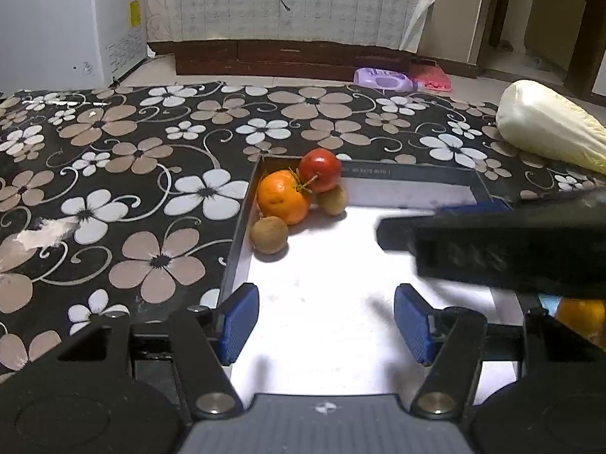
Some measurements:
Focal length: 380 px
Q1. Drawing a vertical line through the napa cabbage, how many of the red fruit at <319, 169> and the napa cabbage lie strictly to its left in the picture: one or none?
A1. one

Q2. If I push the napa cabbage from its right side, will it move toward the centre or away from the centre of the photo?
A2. toward the centre

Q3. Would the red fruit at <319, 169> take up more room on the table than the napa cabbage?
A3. no

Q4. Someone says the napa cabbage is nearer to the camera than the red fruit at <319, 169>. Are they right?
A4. no

